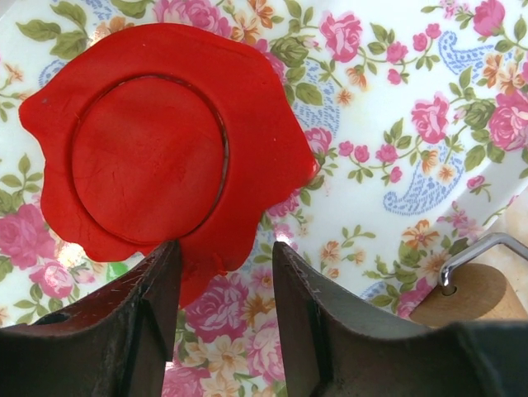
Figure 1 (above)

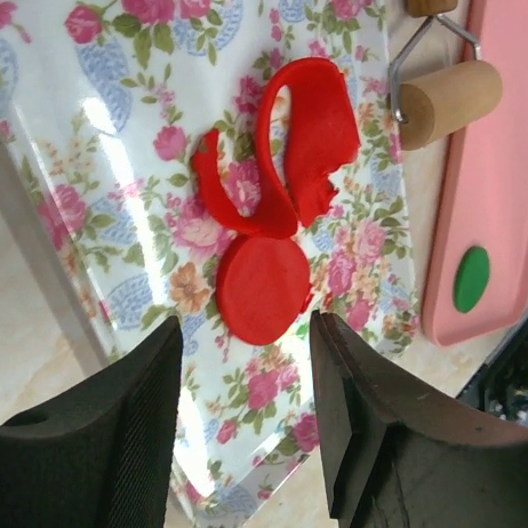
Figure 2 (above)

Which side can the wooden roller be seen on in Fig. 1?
right
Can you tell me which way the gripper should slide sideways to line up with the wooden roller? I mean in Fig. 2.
right
